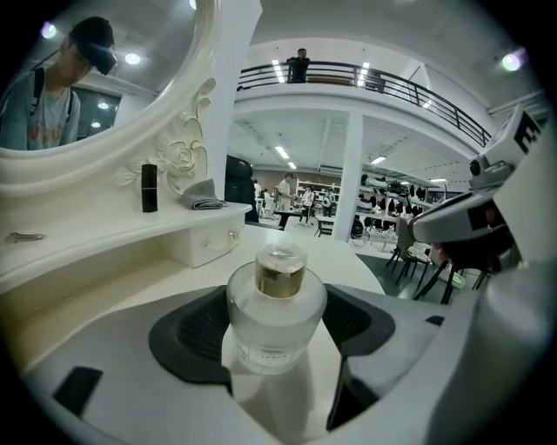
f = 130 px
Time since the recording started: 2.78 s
Tell me the distance from the viewpoint to the little drawer at (208,240). Give it in centimetres. Roughly is fine. 20 cm
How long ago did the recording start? The recording started 2.78 seconds ago.
Looking at this photo, what's the depth of the spot at pixel (235,169), in centimetres? Roughly is fine. 92 cm
For the grey cloth at (206,201) and the bottle at (277,317), how much farther from the camera is the first, in centimetres? Roughly is fine. 16 cm
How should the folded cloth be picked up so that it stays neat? Grip it gently across all its layers and lift it slowly so it doesn't unfold.
Is the spot at pixel (211,242) less than 9 cm out from the lens? True or false? False
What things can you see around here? There is a white dressing table with an ornate mirror, a bottle, a folded grey cloth, a black cylinder, a small metallic item, a robot arm, chairs and several people.
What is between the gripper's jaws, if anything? A frosted bottle with a shiny cap
